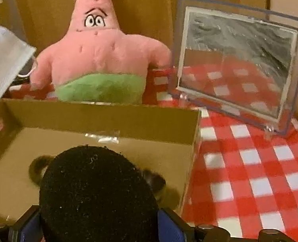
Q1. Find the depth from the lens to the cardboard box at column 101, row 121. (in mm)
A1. I'd say 444 mm.

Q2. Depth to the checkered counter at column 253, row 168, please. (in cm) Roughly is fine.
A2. About 39 cm.

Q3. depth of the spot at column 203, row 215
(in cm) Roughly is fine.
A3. Roughly 34 cm.

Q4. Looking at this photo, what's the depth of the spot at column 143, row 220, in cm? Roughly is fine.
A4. Looks like 12 cm.

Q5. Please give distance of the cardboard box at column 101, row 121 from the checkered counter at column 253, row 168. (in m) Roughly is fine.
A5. Around 0.23 m.

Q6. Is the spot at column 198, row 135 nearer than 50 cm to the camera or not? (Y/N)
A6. Y

